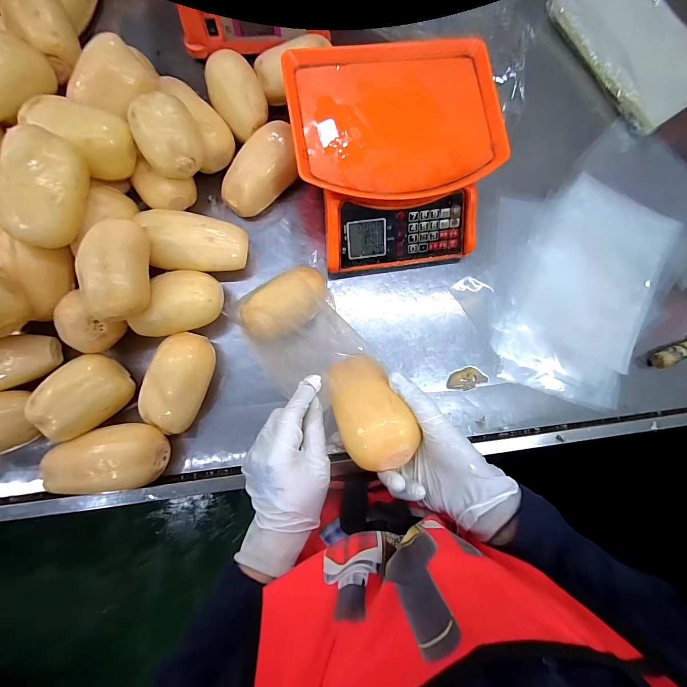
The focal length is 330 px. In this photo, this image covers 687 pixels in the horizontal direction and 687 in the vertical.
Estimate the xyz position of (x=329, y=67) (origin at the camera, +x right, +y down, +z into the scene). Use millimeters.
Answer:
(-19, -376, 446)

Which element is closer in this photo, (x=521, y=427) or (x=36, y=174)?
(x=36, y=174)

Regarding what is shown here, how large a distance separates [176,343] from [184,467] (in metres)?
0.19

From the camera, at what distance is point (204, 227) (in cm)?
45.8

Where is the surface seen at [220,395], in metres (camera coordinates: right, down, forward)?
(-0.191, 0.081, 0.509)

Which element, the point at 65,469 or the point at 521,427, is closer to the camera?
the point at 65,469

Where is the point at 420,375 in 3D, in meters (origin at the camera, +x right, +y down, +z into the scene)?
(0.125, 0.051, 0.528)

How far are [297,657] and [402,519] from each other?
0.20 meters

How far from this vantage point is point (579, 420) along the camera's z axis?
524 mm

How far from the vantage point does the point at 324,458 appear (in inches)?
12.38

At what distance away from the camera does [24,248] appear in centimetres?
41.8

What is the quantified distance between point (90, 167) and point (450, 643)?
57.6cm

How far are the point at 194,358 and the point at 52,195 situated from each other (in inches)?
9.29

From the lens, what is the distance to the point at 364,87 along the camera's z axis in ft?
1.48

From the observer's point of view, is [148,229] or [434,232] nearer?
[148,229]

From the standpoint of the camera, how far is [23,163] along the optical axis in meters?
0.35

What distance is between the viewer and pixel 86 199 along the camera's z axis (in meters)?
0.41

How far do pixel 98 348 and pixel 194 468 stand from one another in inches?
8.39

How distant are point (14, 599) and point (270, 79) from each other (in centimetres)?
175.2

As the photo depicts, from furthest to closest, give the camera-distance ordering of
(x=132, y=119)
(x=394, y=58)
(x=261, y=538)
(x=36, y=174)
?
(x=394, y=58)
(x=132, y=119)
(x=36, y=174)
(x=261, y=538)

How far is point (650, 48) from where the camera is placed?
1.881 feet

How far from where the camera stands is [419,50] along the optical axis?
1.504 feet

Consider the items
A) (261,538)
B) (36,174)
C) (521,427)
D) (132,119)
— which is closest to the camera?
(261,538)
